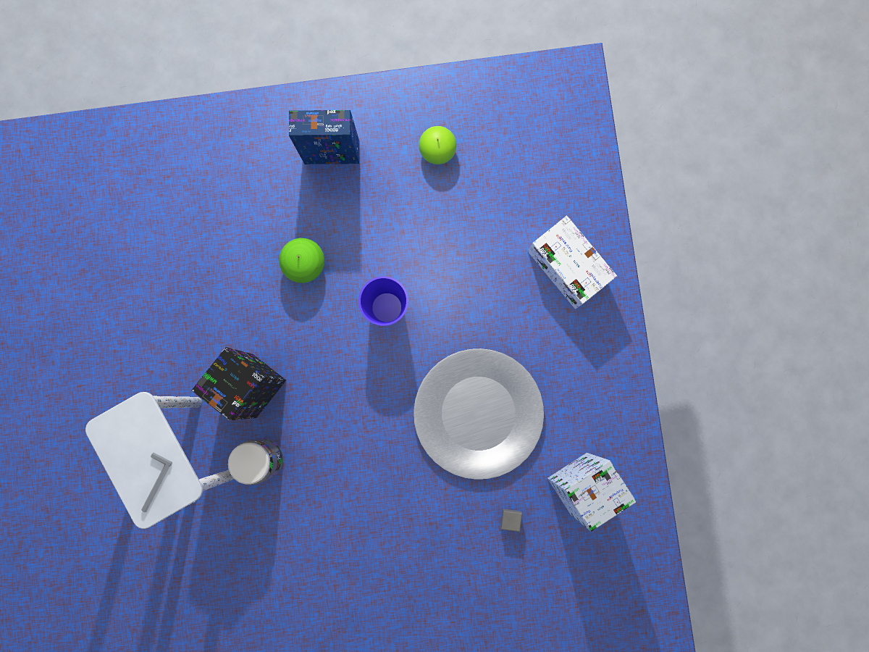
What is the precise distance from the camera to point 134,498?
119.9 cm

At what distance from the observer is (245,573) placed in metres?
1.44

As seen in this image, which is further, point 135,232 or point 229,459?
point 135,232

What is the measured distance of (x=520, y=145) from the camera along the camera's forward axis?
4.922 feet

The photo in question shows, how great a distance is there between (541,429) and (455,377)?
0.526 ft

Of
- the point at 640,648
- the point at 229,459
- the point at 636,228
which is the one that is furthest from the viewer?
the point at 636,228

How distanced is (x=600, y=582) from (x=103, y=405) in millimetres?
854

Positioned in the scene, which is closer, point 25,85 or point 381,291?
point 381,291

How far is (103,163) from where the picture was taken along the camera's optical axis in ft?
4.92

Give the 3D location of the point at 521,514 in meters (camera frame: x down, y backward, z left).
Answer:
(0.298, -1.420, -0.137)

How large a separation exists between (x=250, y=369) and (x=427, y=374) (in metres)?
0.31

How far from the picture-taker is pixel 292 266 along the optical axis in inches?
55.87

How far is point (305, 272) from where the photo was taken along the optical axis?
1.42 m

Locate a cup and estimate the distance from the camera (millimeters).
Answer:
(383, 301), 1475 millimeters

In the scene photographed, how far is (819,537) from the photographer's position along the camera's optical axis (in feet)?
7.68

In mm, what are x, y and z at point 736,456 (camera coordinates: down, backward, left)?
(343, -2359, -793)

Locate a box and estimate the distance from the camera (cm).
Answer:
(238, 385), 127.1 cm

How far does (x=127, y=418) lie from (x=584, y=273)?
705mm

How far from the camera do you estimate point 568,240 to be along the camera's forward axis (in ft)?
4.62
